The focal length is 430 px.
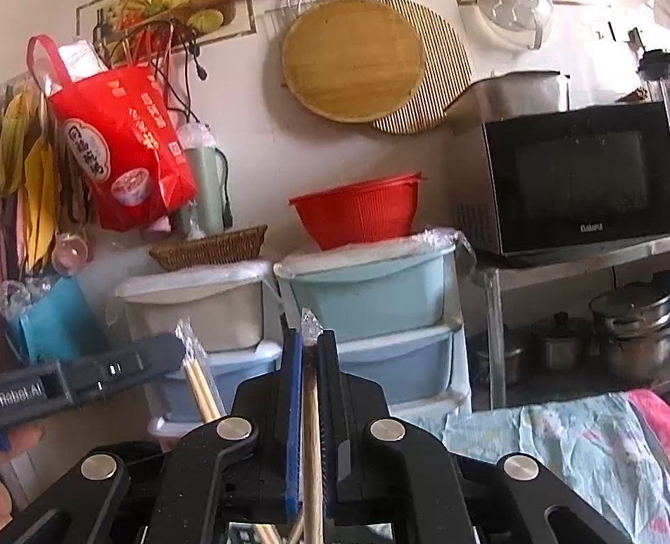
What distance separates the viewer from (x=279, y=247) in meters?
1.13

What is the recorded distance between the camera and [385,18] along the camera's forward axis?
1.01m

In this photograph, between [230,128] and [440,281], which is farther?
[230,128]

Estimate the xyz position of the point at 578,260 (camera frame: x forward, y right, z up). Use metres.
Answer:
(0.735, 0.468, 0.013)

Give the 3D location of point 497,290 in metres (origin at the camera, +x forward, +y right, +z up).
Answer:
(0.748, 0.294, -0.036)

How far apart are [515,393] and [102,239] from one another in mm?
1174

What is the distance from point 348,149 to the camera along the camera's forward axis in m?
1.09

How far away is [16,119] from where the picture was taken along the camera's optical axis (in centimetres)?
101.0

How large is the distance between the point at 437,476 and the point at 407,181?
78.0cm

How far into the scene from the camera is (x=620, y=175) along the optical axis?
66.3cm

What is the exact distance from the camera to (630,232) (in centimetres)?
67.2

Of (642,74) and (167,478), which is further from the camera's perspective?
(642,74)

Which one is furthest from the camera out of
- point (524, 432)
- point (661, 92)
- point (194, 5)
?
point (194, 5)

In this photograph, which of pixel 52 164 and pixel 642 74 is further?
pixel 52 164

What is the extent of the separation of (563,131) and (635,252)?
0.30 m

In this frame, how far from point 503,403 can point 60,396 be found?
805 mm

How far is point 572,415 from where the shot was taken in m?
0.58

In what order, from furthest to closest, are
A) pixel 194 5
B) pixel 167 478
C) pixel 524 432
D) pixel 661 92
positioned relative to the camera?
1. pixel 194 5
2. pixel 661 92
3. pixel 524 432
4. pixel 167 478

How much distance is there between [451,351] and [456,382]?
78 millimetres

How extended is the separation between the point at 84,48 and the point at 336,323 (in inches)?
33.71

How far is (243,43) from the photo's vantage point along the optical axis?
1050 millimetres

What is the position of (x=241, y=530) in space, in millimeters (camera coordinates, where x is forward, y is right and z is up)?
(337, -81, -238)

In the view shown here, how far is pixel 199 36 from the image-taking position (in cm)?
104.7
